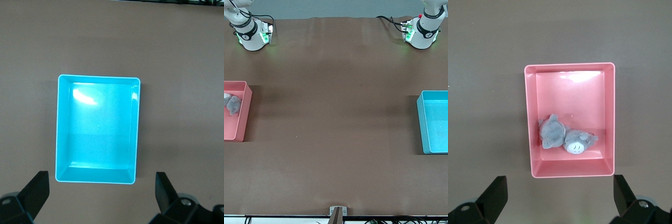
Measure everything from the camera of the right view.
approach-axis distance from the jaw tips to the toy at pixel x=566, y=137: 15.0 inches
